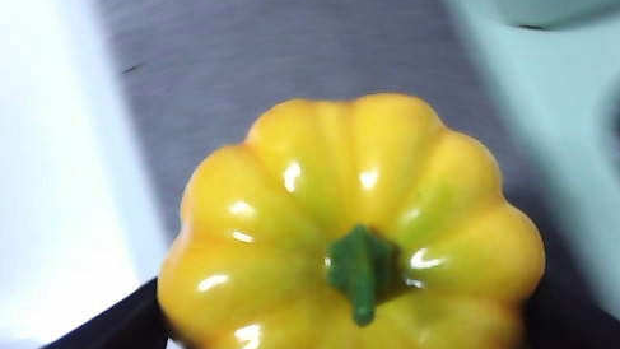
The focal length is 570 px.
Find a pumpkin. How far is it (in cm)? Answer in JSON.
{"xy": [354, 278], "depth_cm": 9.9}
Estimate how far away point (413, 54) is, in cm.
25.7
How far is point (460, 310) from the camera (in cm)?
10.8
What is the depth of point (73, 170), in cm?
26.4
